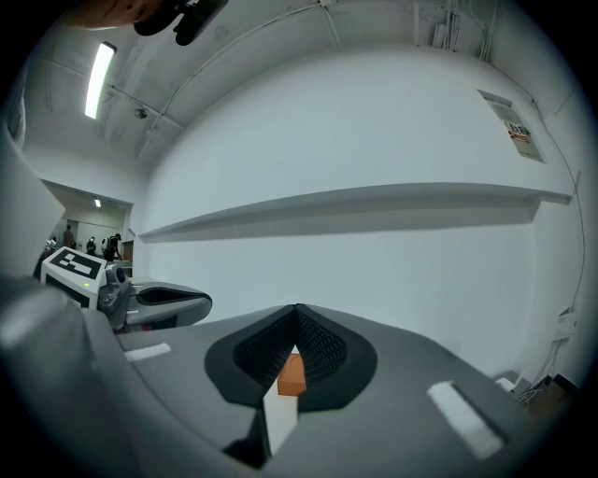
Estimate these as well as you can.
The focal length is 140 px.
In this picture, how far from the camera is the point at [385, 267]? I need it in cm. It's roughly 54.2 cm from the lens.
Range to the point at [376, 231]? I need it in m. It's about 0.568 m away.
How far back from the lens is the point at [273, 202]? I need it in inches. About 24.4 in from the camera.
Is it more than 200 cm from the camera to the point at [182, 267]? no
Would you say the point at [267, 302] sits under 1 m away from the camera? yes
